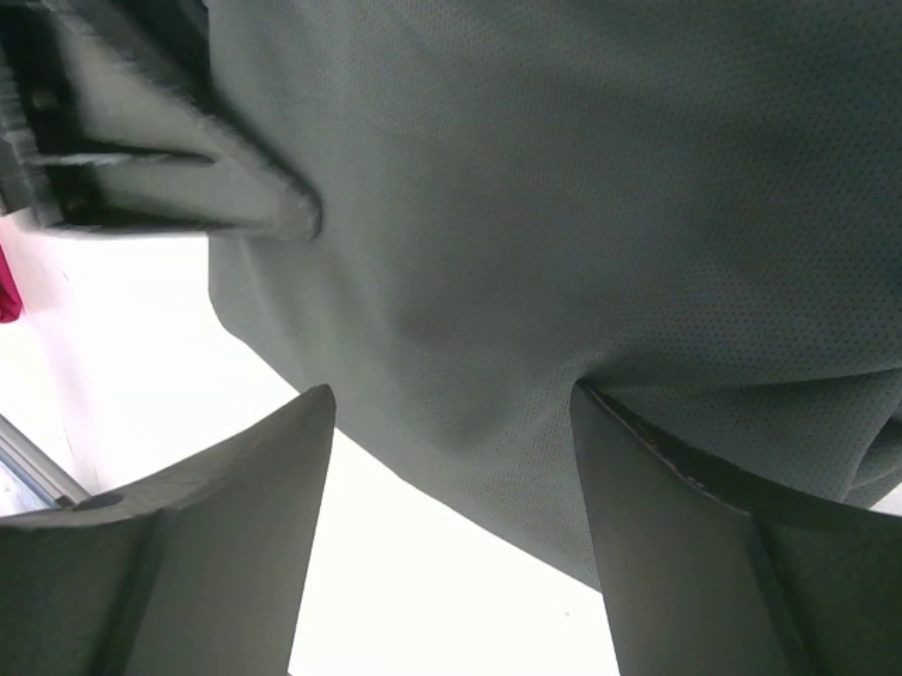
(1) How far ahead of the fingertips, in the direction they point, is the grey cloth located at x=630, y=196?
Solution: 3 cm
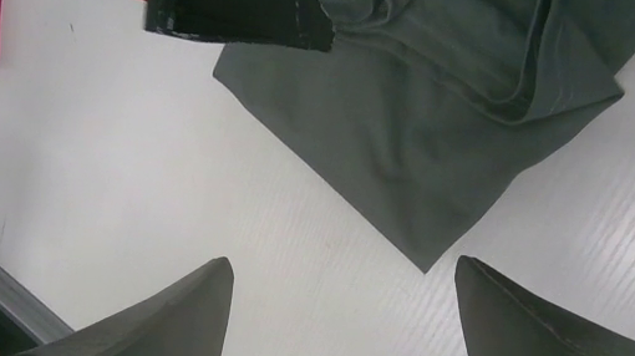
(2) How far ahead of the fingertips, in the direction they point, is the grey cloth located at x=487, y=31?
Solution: 16 cm
